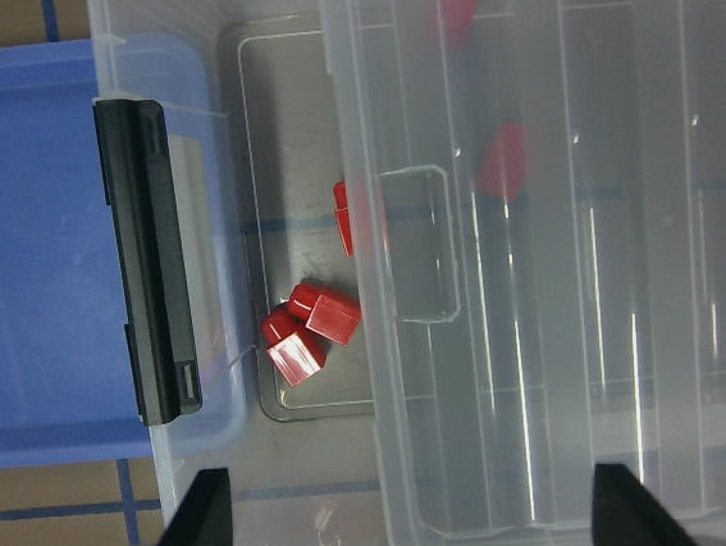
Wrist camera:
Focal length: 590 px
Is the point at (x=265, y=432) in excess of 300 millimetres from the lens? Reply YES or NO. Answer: YES
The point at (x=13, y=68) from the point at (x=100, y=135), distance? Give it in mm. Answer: Approximately 216 millimetres
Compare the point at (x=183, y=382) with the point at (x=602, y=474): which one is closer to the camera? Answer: The point at (x=602, y=474)
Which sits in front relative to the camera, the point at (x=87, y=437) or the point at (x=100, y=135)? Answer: The point at (x=100, y=135)
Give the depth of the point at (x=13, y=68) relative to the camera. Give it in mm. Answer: Approximately 450 millimetres
